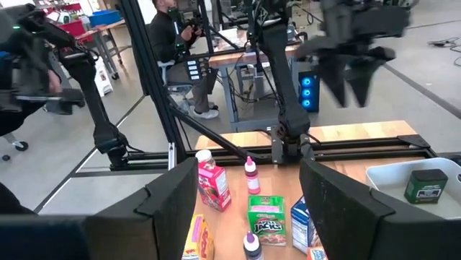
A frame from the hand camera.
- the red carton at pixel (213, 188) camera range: 57.6 centimetres.
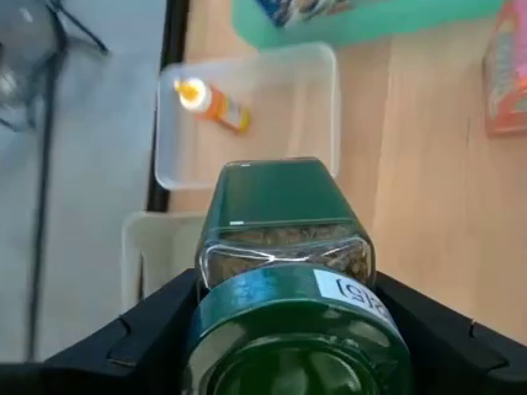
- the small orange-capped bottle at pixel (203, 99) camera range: 36.3 centimetres.
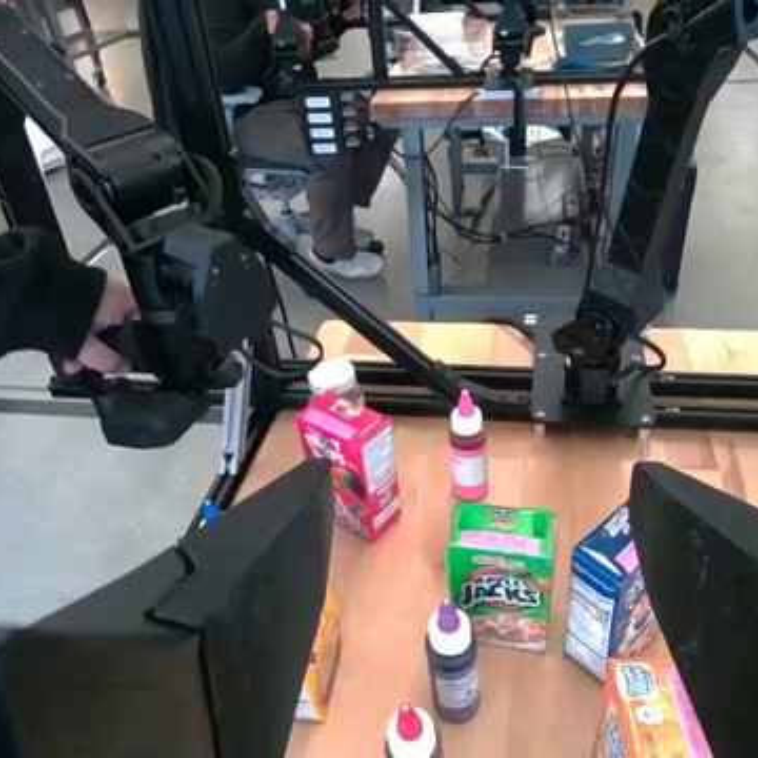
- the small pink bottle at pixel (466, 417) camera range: 60.6 centimetres.
